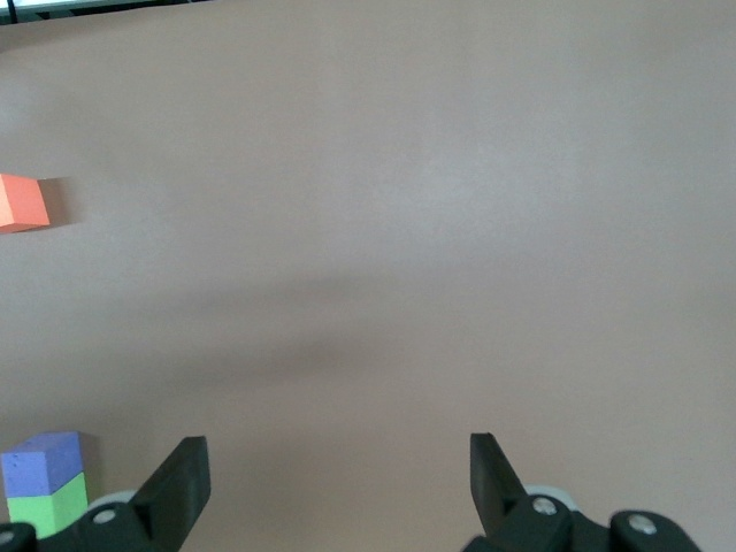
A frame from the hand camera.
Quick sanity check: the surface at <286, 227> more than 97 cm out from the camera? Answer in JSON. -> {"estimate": false}
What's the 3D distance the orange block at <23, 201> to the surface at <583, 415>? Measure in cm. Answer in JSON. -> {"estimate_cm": 79.1}
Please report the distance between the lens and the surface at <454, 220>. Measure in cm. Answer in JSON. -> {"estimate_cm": 58.4}
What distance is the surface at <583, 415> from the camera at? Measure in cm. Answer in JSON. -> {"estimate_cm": 60.3}
